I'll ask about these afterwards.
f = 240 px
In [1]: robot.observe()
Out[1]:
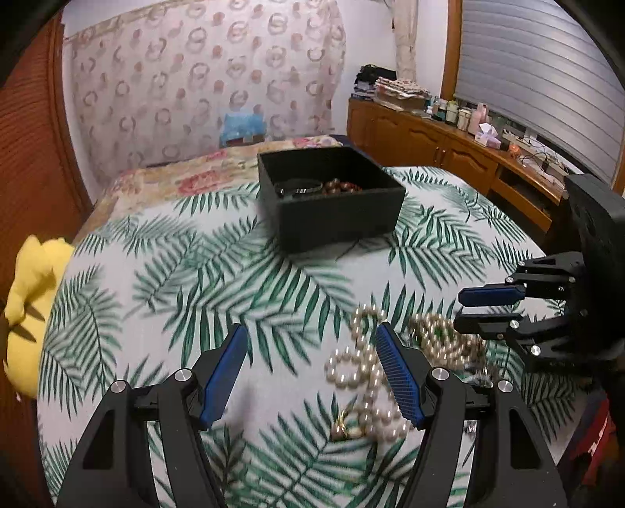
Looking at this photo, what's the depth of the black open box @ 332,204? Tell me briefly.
It's 20.1cm away.
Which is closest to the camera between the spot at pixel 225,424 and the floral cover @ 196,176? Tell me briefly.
It looks like the spot at pixel 225,424 is nearer.
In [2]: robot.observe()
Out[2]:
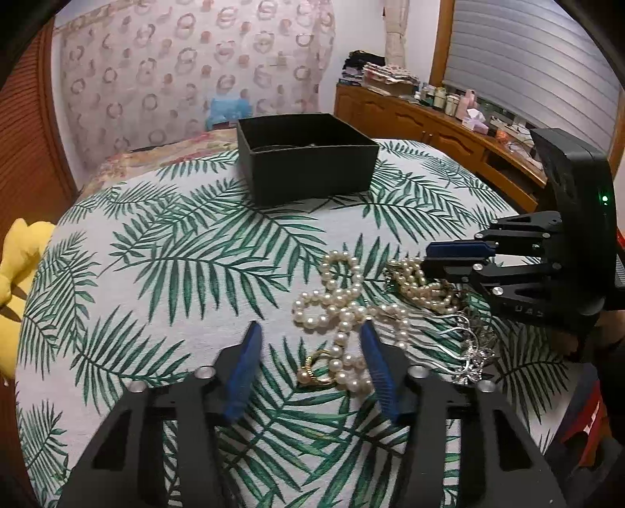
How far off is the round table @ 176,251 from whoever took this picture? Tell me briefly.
Roughly 17.9cm.
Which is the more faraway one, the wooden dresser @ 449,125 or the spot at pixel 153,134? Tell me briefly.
It would be the spot at pixel 153,134.
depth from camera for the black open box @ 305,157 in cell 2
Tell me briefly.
19.6cm.
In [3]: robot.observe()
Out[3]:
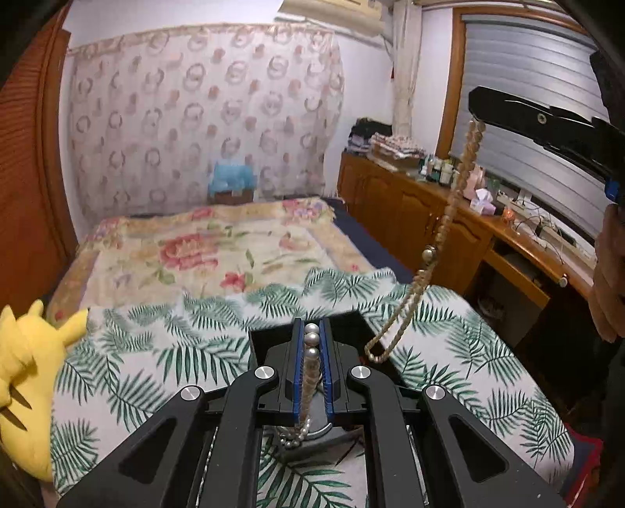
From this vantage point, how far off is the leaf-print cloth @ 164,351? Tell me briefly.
I'd estimate 24.5cm.
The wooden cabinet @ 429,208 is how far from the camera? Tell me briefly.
It's roughly 132.7cm from the lens.
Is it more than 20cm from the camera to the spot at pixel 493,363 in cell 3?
Yes.
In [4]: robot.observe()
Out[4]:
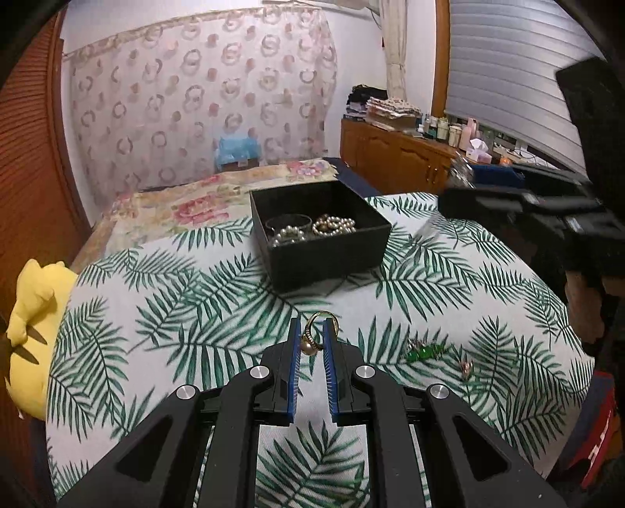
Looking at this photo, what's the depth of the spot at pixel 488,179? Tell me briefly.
About 13.3cm.
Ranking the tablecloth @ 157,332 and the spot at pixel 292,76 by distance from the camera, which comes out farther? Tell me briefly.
Probably the spot at pixel 292,76.
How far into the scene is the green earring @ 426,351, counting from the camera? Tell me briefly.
Around 18.7cm.
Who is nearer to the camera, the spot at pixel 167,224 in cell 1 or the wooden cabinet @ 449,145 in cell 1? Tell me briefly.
It's the spot at pixel 167,224 in cell 1.
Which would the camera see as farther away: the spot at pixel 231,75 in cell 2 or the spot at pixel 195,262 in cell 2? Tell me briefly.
The spot at pixel 231,75 in cell 2, it's more distant.
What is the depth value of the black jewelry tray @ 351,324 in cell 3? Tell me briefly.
It's roughly 27.3cm from the lens.
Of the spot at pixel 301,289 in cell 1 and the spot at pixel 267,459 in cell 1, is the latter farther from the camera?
No.
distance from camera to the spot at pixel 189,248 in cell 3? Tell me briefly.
About 93.3cm from the camera.
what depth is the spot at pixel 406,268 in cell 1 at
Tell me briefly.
About 22.1cm.
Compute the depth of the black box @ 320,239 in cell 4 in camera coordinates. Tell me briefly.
21.5cm, roughly.
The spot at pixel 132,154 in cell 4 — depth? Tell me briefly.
It's roughly 138.3cm from the lens.
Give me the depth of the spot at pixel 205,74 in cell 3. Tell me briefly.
Depth: 121.4cm.
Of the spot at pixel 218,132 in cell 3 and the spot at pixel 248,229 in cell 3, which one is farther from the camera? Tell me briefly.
The spot at pixel 218,132 in cell 3 is the more distant one.
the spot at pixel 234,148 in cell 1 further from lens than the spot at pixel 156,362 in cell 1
Yes.
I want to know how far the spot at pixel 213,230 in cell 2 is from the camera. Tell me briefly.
Maybe 19.8cm.
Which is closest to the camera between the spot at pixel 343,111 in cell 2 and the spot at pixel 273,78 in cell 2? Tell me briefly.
It's the spot at pixel 273,78 in cell 2.
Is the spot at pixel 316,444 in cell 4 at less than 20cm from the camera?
Yes.
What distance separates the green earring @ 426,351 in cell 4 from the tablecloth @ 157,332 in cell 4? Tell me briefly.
Roughly 25.4cm in a straight line.
